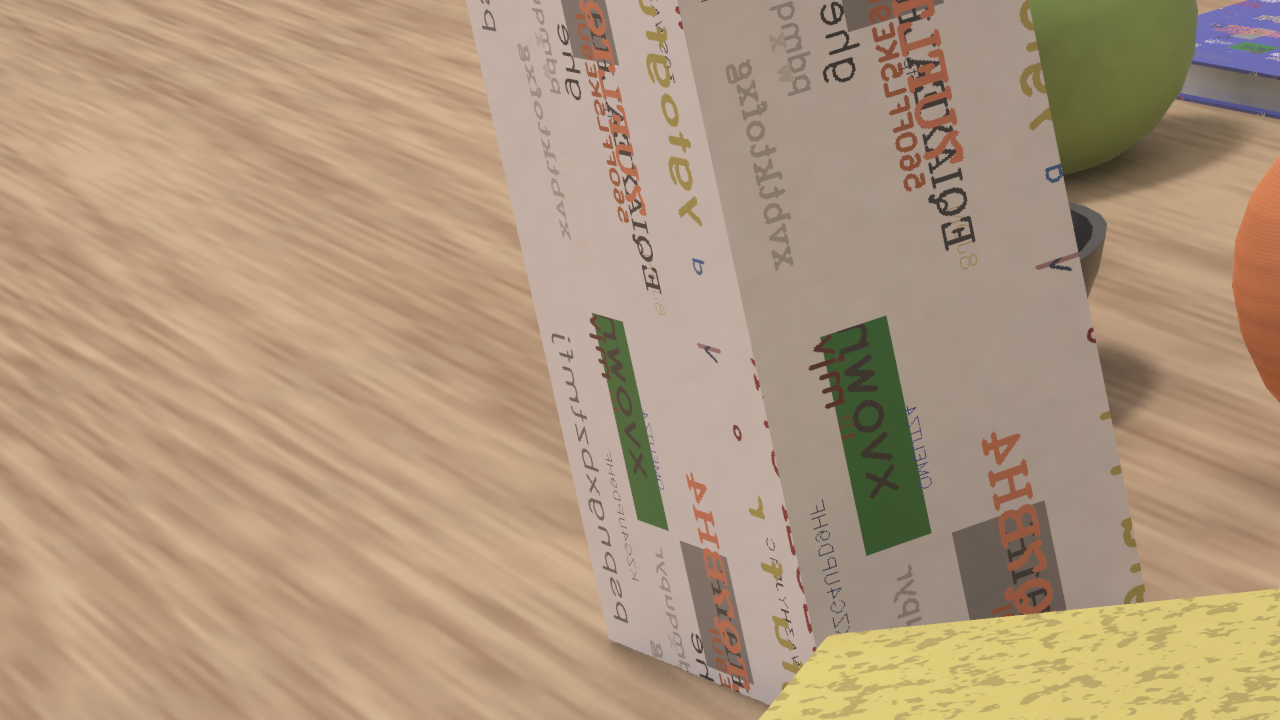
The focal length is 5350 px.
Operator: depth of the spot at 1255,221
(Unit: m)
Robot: 0.992
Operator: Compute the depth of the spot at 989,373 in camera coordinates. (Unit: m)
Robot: 0.928
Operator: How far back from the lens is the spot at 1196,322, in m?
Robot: 1.141
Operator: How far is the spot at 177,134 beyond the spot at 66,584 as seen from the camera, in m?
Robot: 0.479
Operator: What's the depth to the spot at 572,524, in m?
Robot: 1.091
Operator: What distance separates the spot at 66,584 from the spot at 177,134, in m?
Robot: 0.493
